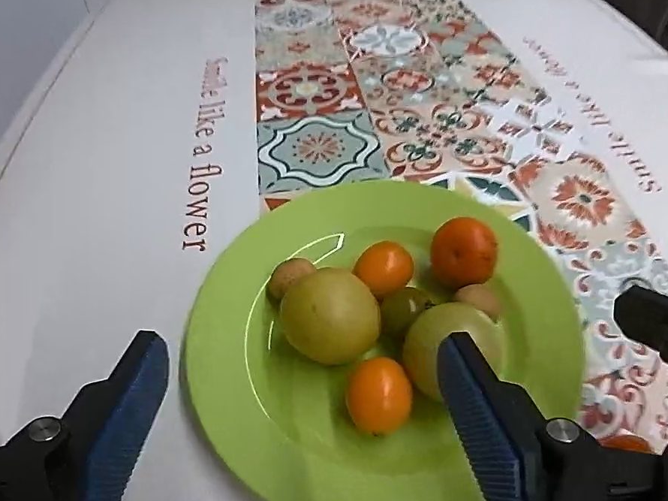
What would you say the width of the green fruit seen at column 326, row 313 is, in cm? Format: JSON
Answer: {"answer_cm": 4.7}
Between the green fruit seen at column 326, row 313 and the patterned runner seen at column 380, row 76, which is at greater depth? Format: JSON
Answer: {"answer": "patterned runner"}
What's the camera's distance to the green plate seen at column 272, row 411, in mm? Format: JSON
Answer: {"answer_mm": 220}
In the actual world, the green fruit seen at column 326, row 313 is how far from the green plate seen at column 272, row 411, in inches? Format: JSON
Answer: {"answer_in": 2.3}
